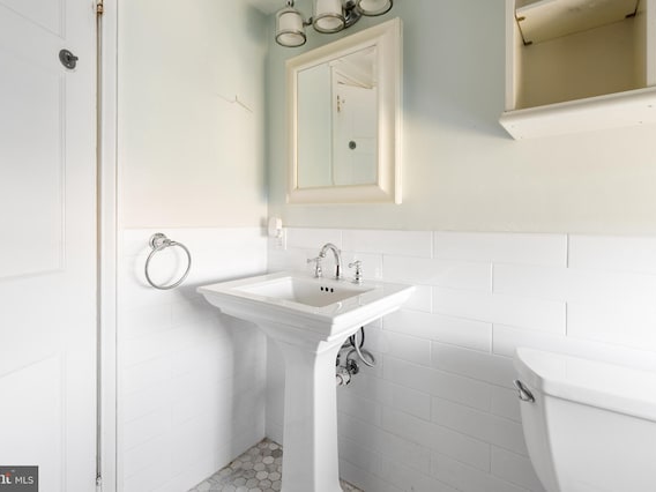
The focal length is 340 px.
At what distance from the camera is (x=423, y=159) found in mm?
1280

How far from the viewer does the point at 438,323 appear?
48.8 inches

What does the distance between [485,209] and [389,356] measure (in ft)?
2.21

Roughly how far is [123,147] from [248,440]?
1.46 m

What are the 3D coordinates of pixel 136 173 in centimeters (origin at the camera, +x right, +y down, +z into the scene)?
(-70, -26, 124)

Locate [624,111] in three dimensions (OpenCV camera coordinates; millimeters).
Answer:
(722, -328, 821)

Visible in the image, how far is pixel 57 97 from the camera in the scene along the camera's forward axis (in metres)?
1.01

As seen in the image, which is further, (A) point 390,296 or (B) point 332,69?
(B) point 332,69

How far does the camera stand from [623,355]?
938mm

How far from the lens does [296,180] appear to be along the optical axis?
1.62 metres

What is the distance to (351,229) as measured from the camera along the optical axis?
4.81 feet

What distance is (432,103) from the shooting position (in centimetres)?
125

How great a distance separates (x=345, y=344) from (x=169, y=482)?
0.90 meters

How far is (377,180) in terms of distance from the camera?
133cm

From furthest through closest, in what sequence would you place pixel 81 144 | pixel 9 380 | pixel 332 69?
pixel 332 69
pixel 81 144
pixel 9 380

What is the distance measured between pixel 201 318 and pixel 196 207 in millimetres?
487

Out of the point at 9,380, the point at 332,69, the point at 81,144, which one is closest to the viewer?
the point at 9,380

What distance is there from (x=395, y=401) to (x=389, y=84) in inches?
48.9

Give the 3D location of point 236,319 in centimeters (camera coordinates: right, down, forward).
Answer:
(-45, 36, 163)

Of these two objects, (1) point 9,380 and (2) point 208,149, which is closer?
(1) point 9,380

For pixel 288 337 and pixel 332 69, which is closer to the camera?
pixel 288 337

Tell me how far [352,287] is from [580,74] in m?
0.99

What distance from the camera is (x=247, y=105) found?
1.66 metres
